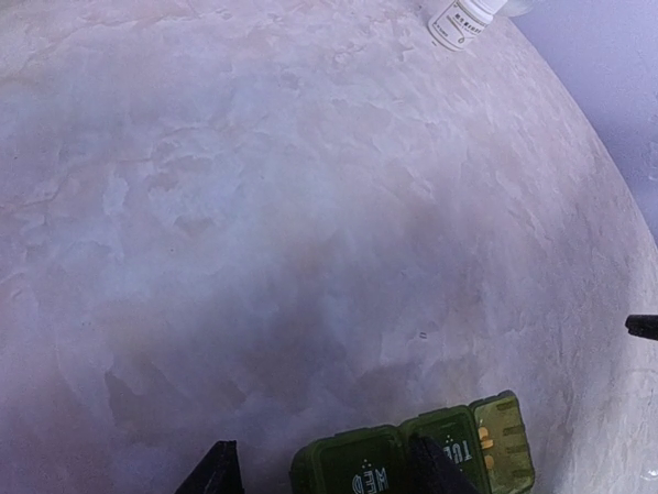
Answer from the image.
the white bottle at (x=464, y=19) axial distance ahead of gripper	21 cm
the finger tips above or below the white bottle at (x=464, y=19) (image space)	below
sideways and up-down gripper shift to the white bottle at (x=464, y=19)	10 cm to the right; 14 cm up
